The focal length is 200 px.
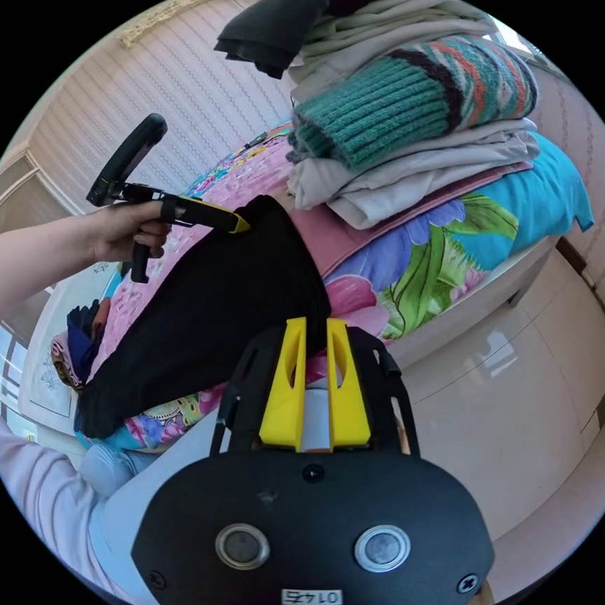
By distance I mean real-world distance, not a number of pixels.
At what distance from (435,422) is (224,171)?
1298 millimetres

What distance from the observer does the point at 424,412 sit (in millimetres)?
432

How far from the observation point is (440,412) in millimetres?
408

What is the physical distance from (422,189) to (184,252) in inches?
15.58

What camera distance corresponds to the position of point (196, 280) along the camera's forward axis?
0.245 metres

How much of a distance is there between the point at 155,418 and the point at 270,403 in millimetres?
311

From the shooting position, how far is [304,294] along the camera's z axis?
160 mm

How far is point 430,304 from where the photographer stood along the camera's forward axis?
14.7cm

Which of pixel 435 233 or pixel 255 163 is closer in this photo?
pixel 435 233

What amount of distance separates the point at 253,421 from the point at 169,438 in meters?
0.301

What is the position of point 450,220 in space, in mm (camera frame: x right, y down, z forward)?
(127, -75, 133)

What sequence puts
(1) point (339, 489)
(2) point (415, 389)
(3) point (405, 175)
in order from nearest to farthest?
(1) point (339, 489)
(3) point (405, 175)
(2) point (415, 389)

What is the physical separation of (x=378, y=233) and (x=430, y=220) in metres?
0.050

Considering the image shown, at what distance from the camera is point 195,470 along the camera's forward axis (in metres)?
0.039

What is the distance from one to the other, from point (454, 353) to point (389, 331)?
512mm

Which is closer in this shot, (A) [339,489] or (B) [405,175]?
(A) [339,489]

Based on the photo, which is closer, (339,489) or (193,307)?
(339,489)

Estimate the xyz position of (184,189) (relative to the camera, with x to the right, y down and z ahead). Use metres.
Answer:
(-1.077, -1.032, 1.450)

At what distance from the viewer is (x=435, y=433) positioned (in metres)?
0.385

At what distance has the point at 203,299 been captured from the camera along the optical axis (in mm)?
219

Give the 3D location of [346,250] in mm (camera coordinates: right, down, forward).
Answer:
(36, -44, 157)

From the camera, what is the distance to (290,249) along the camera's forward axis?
0.614ft

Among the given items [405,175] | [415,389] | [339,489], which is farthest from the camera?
[415,389]
